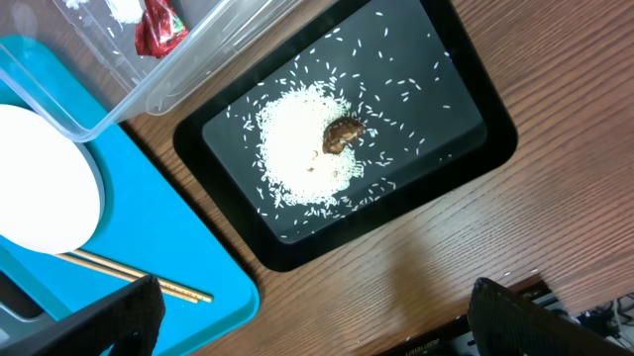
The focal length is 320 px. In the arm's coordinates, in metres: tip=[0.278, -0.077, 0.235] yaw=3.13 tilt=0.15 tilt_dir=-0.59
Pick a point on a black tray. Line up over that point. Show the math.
Black tray: at (470, 136)
Going straight down, the gripper lands at: (345, 134)
Offset right in the image ≈ 0.116 m
Offset up in the image ≈ -0.002 m
Image right, in the arm's axes = (cos(yaw), sin(yaw)) = (cos(3.13), sin(3.13)) = (-1.000, 0.012)
Image up, in the arm's axes = (-sin(yaw), cos(yaw)) = (-0.012, -1.000)
Move = offset right * image right + offset up * image up = 0.116 * (-1.000, 0.012) + (-0.002) * (-0.012, -1.000) = (-0.116, 0.003) m
New position = tip + move = (0.278, -0.077) + (-0.116, 0.003) = (0.162, -0.074) m
Distance to move = sqrt((-0.116)^2 + 0.003^2) = 0.116 m
Already lined up (within 0.02 m)? 0.116 >= 0.02, so no
